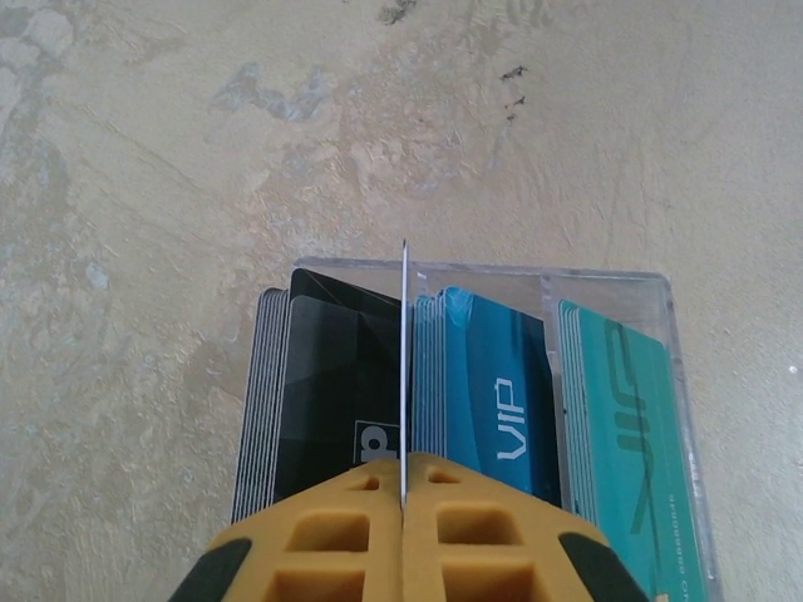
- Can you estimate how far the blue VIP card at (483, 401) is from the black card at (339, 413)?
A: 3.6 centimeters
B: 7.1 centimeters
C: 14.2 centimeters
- A
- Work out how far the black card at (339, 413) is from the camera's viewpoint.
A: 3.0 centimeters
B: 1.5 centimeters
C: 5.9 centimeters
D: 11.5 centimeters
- D
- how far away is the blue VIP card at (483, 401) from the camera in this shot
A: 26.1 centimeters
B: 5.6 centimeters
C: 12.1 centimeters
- C
